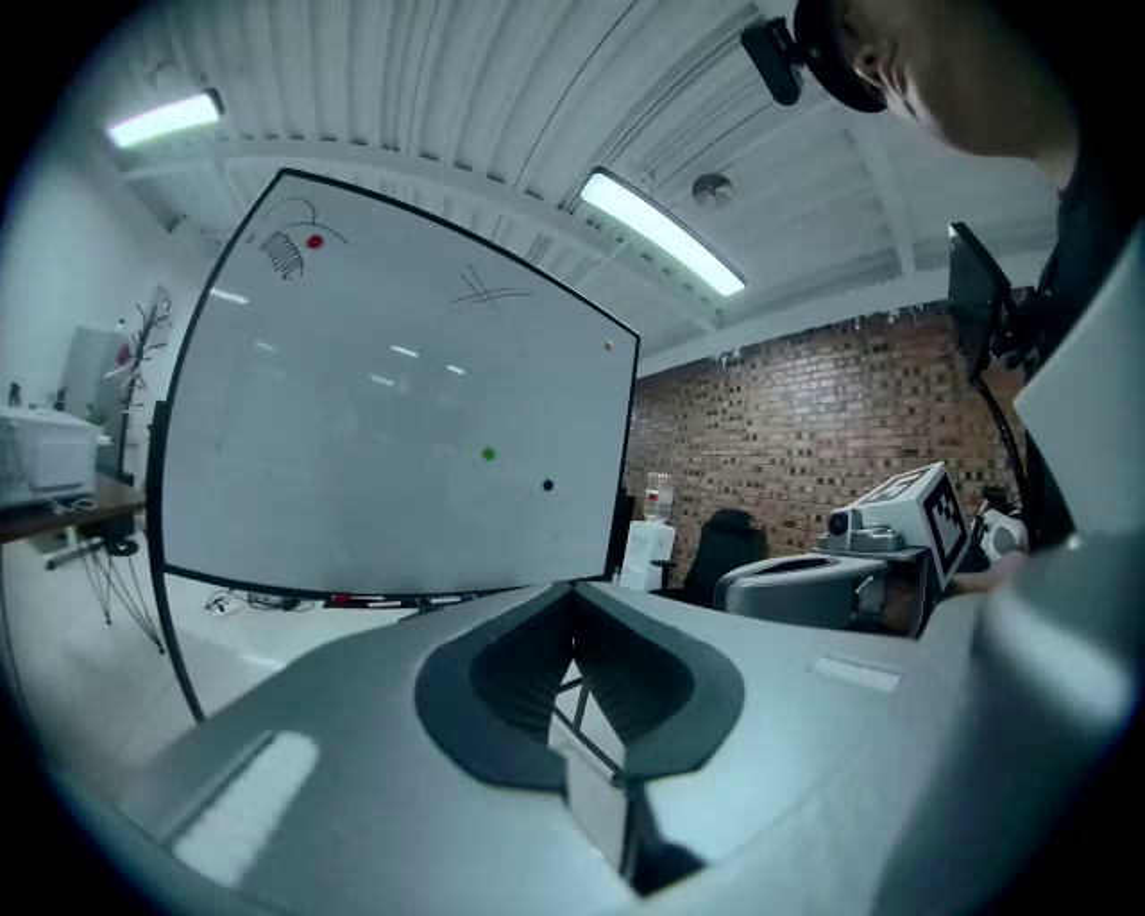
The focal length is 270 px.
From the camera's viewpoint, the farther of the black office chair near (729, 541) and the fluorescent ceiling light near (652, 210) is the black office chair.
